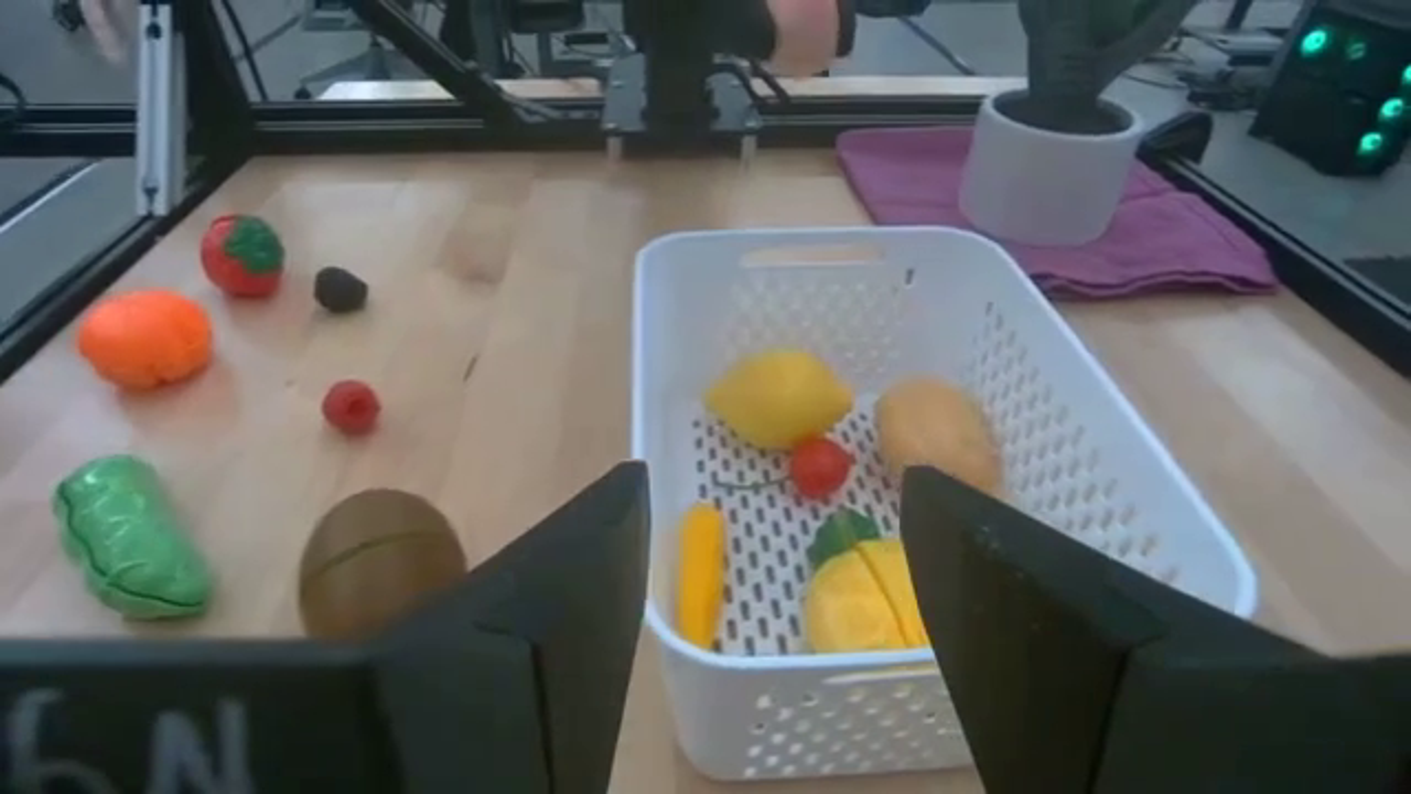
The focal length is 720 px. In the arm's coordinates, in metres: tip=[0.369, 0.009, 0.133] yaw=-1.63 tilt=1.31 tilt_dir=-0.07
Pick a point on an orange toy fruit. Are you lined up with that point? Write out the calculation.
Orange toy fruit: pixel (144, 331)
Going straight down, the gripper lands: below the image
Offset right in the image ≈ -0.277 m
Offset up in the image ≈ 0.213 m
Image right, in the arm's axes = (cos(yaw), sin(yaw)) = (cos(-1.63), sin(-1.63)) = (-0.059, -0.998)
Image up, in the arm's axes = (-sin(yaw), cos(yaw)) = (0.998, -0.059)
Move = offset right × image right + offset up × image up = -0.277 × (-0.059, -0.998) + 0.213 × (0.998, -0.059) = (0.229, 0.264) m
Goal = tip + move = (0.369, 0.009) + (0.229, 0.264) = (0.598, 0.273) m
Distance to move = √(0.229² + 0.264²) = 0.349 m
Lined up (within 0.02 m)? 0.349 ≥ 0.02, so no
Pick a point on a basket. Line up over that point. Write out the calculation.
Basket: pixel (909, 301)
Going straight down, the gripper lands: below the image
Offset right in the image ≈ 0.082 m
Offset up in the image ≈ 0.204 m
Image right, in the arm's axes = (cos(yaw), sin(yaw)) = (cos(-1.63), sin(-1.63)) = (-0.059, -0.998)
Image up, in the arm's axes = (-sin(yaw), cos(yaw)) = (0.998, -0.059)
Move = offset right × image right + offset up × image up = 0.082 × (-0.059, -0.998) + 0.204 × (0.998, -0.059) = (0.199, -0.094) m
Goal = tip + move = (0.369, 0.009) + (0.199, -0.094) = (0.568, -0.085) m
Distance to move = √(0.199² + (-0.094)²) = 0.220 m
Lined up before the move (within 0.02 m)? 0.220 ≥ 0.02, so no
